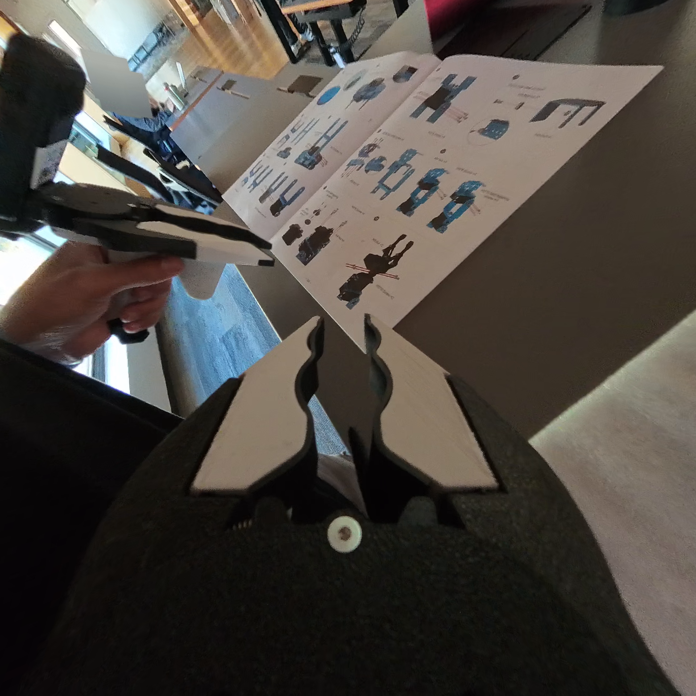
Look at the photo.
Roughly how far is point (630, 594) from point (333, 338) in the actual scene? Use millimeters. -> 205 mm.
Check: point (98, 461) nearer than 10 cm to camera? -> No.
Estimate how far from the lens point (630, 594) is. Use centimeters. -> 11.3 cm.
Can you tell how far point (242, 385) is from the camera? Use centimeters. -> 9.1 cm.
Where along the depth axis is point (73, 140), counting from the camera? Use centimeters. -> 347.8 cm.
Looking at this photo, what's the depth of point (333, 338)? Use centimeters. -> 24.1 cm.
